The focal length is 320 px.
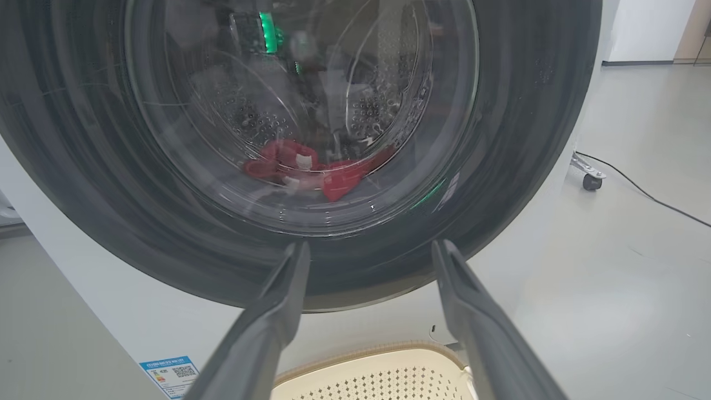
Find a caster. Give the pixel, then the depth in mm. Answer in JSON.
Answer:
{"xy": [590, 181], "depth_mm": 969}

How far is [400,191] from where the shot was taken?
35.1cm

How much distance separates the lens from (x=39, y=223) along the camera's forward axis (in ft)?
0.959

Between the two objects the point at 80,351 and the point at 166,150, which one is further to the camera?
the point at 80,351

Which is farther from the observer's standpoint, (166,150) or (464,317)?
(166,150)

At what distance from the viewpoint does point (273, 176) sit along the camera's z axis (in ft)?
1.314

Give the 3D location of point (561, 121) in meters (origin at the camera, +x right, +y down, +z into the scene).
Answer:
(0.180, -0.068, 0.267)

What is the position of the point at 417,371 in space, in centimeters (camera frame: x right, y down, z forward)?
(8.0, 22.3, 41.0)

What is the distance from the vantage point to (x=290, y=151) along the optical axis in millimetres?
387

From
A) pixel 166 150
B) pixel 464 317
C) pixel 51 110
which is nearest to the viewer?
pixel 464 317

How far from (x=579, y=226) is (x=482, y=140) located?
718 millimetres

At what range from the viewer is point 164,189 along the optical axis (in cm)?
28.9

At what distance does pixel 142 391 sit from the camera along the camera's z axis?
0.504 metres

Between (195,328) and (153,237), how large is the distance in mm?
167

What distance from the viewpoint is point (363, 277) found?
0.344 metres

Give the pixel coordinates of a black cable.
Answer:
(675,209)

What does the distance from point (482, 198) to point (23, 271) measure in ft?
3.458

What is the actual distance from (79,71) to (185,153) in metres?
0.100

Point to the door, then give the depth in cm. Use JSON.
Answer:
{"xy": [520, 162], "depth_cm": 29.4}

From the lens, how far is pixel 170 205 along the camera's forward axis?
292mm
